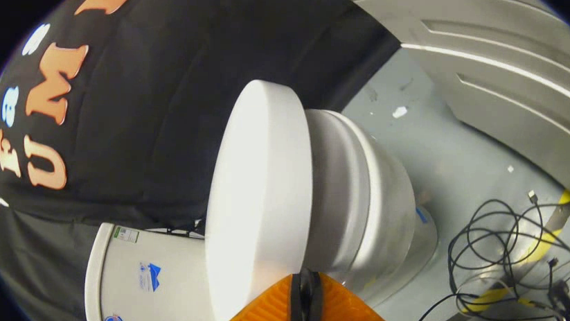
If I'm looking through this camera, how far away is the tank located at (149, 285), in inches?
around 14.7 in
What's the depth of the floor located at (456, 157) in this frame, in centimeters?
around 55.3 cm
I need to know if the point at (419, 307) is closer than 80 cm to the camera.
yes
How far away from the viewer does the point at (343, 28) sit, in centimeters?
around 83.1 cm
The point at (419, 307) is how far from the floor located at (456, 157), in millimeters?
around 544 mm
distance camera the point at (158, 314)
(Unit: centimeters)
around 32.1 cm
